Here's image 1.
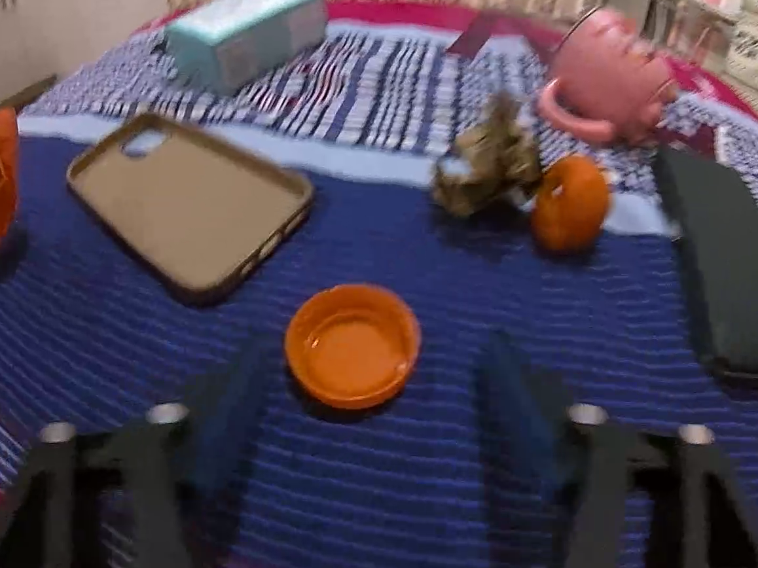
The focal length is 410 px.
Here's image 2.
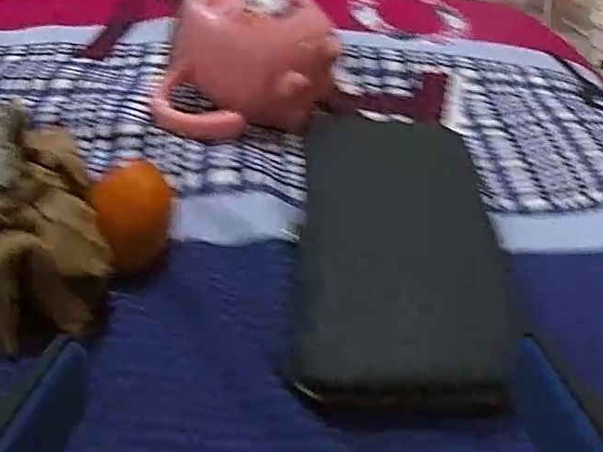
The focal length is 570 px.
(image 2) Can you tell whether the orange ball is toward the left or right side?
left

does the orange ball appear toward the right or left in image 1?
right

